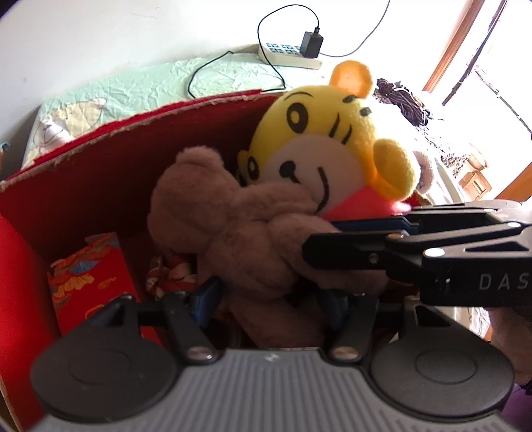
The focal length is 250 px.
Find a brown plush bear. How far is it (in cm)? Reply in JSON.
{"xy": [239, 226], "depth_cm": 13.8}
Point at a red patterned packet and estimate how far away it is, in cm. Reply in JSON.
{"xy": [86, 282], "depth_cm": 14.4}
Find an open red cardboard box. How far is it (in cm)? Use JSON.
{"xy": [99, 160], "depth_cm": 13.3}
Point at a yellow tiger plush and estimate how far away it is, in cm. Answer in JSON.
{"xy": [319, 132], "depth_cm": 13.9}
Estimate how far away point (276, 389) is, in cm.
4.5
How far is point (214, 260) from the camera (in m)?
0.140
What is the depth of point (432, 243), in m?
0.085
